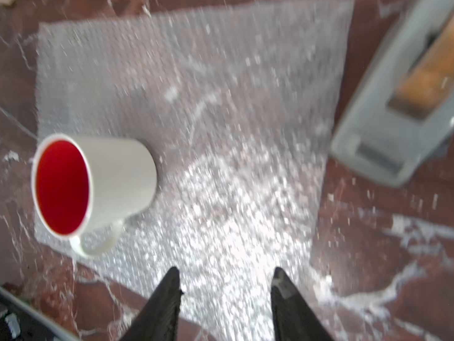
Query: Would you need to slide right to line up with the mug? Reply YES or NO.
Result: NO
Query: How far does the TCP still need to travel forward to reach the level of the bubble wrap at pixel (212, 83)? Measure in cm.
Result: Approximately 16 centimetres
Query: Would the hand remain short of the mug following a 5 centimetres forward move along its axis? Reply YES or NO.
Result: YES
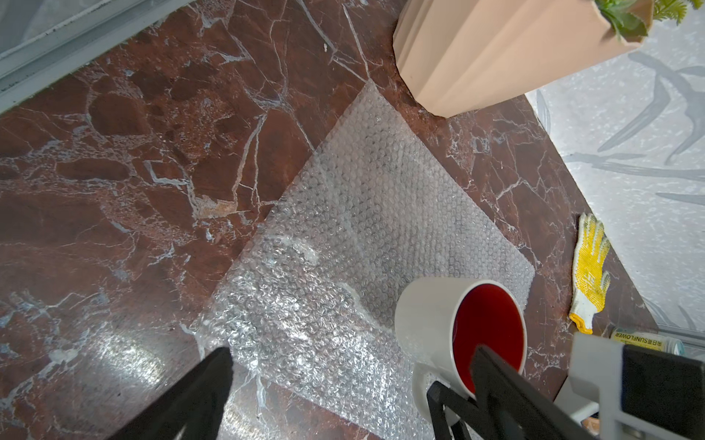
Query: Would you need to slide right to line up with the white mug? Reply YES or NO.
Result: YES
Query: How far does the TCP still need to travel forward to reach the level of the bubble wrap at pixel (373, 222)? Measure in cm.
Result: Approximately 20 centimetres
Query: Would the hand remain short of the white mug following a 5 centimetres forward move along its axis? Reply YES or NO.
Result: YES
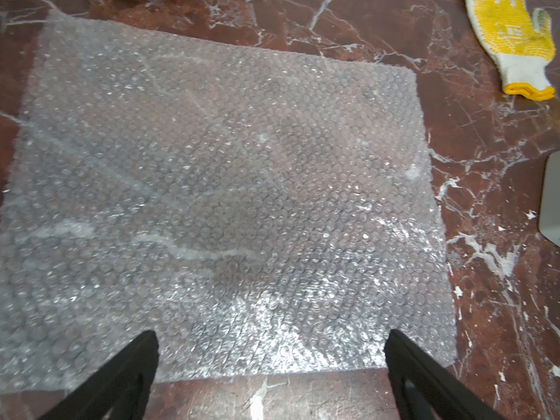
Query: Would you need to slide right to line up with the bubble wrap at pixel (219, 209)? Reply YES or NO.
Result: NO
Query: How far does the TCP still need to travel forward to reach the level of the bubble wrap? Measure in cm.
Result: Approximately 13 centimetres
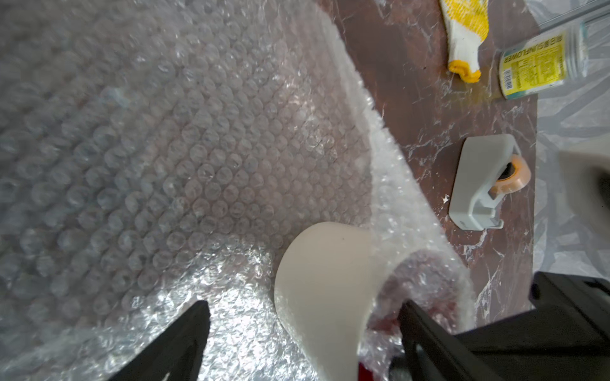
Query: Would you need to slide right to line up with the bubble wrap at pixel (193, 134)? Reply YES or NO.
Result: NO
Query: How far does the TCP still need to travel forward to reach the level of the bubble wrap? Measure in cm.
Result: Approximately 6 centimetres
